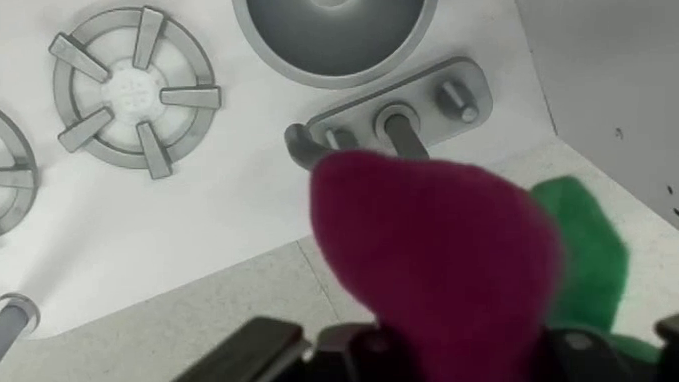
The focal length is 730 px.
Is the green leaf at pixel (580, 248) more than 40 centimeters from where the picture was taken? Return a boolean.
false
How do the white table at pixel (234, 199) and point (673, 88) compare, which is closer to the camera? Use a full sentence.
In the depth comparison of the white table at pixel (234, 199) and point (673, 88), the closer one is point (673, 88).
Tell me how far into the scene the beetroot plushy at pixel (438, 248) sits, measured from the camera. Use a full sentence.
In this image, the depth of the beetroot plushy at pixel (438, 248) is roughly 14.8 centimeters.
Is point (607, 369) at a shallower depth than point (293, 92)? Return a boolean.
true
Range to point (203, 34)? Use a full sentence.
Seen from the camera, point (203, 34) lies at a depth of 58.9 centimeters.
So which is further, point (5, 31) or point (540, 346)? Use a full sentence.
Seen from the camera, of point (5, 31) and point (540, 346) the further one is point (5, 31).
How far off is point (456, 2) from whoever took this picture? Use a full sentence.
Point (456, 2) sits 59.4 centimeters from the camera.
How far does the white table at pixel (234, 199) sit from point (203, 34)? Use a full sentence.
Measured point to point, point (203, 34) and the white table at pixel (234, 199) are 14.1 centimeters apart.
